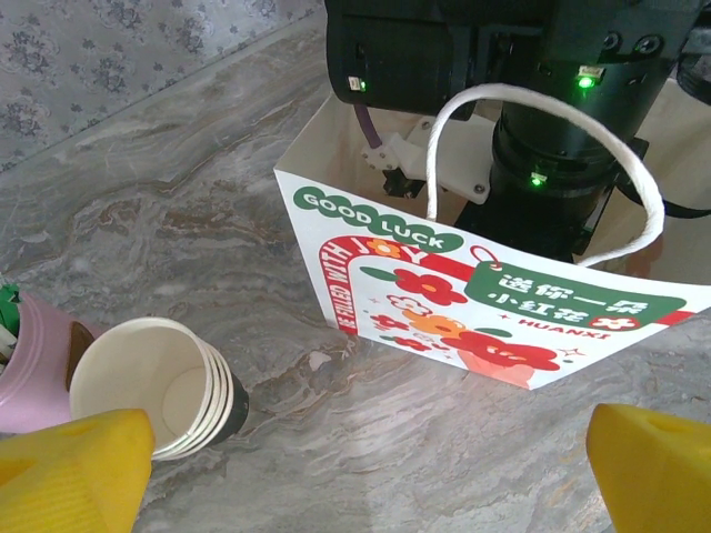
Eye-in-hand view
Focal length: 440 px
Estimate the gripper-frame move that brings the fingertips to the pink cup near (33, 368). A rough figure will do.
9 inches to the left, 5 inches down, 7 inches forward.
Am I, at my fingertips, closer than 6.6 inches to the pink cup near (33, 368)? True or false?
False.
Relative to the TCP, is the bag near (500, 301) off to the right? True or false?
True.
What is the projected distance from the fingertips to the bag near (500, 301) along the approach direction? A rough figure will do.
6 inches.
